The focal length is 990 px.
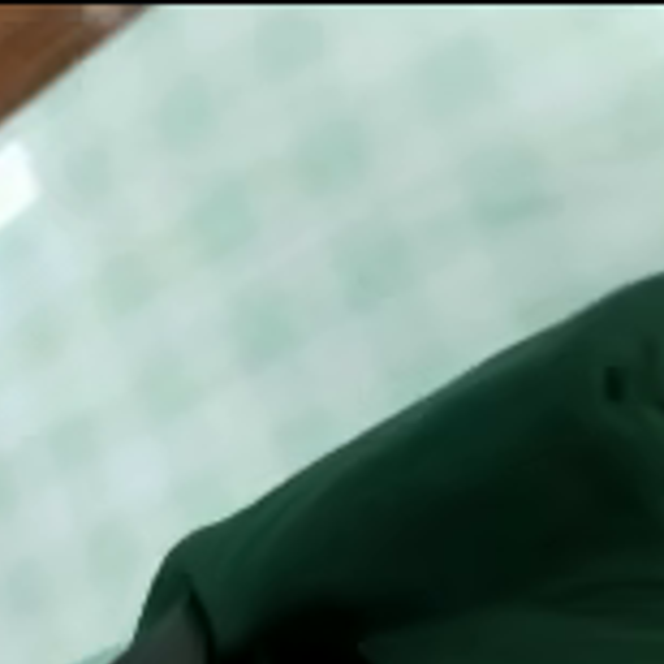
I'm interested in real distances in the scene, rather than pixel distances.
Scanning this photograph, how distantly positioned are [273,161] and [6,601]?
0.36m

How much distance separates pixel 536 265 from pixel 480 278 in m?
0.03

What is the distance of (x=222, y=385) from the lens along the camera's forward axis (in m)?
0.62

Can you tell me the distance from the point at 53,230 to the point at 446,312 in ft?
0.94

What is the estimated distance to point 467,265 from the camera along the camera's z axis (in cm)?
57.0

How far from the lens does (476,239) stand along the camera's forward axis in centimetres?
57.0

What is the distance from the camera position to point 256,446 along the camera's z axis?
0.61 m

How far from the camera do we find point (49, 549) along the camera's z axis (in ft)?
2.16

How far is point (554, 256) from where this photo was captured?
55.2 centimetres

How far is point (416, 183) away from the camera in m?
0.58

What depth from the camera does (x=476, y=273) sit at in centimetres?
56.8

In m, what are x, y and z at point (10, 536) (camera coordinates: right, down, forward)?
(-0.226, 0.144, 0.671)

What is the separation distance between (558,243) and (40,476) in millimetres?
372

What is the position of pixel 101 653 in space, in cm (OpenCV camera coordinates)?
(-15.4, 21.6, 63.7)

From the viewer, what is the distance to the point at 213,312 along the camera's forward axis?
62.9 cm

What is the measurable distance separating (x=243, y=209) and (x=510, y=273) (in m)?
0.17

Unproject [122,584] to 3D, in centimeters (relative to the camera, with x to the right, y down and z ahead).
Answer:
(-13.8, 16.7, 63.4)

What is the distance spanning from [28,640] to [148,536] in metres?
0.13
